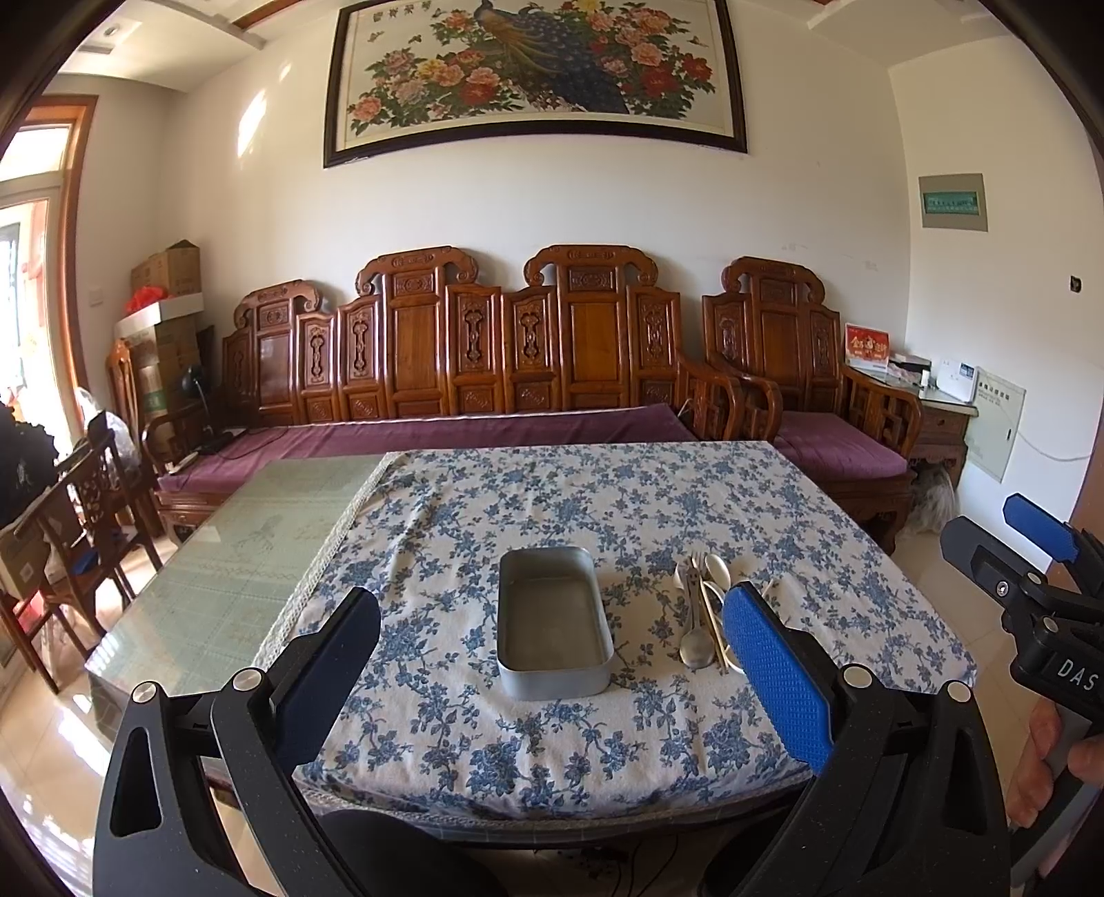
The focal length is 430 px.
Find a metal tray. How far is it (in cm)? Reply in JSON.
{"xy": [553, 631], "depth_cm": 50.4}
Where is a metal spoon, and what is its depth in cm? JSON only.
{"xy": [695, 649], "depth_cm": 45.8}
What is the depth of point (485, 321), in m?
1.57
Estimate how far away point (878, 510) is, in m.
1.16
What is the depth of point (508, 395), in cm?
163.3
